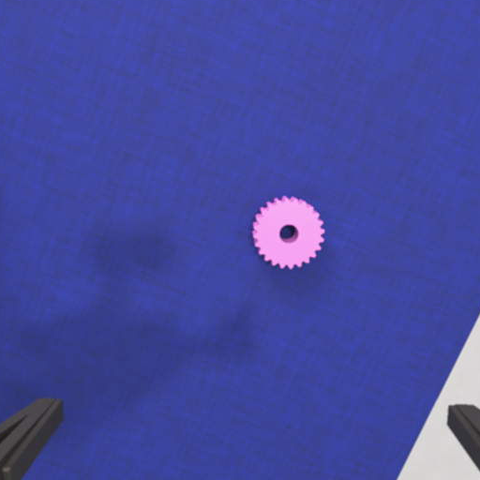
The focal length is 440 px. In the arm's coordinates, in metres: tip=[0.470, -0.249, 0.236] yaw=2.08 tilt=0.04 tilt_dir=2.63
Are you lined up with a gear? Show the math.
Gear: pixel (294, 244)
Spot straight below the gripper: (242, 240)
Error right in the picture ≈ 0.042 m
Error up in the picture ≈ 0.001 m
Picture right, in the arm's axes = (cos(yaw), sin(yaw)) = (cos(2.08), sin(2.08)) = (-0.487, 0.873)
Picture up, in the arm's axes = (-sin(yaw), cos(yaw)) = (-0.873, -0.487)
Move = error right × picture right + error up × picture up = 0.042 × (-0.487, 0.873) + 0.001 × (-0.873, -0.487) = (-0.021, 0.036) m
Target = tip + move = (0.470, -0.249) + (-0.021, 0.036) = (0.449, -0.213) m
Distance to move = √((-0.021)² + 0.036²) = 0.042 m
Lined up (within 0.02 m)? 0.042 ≥ 0.02, so no
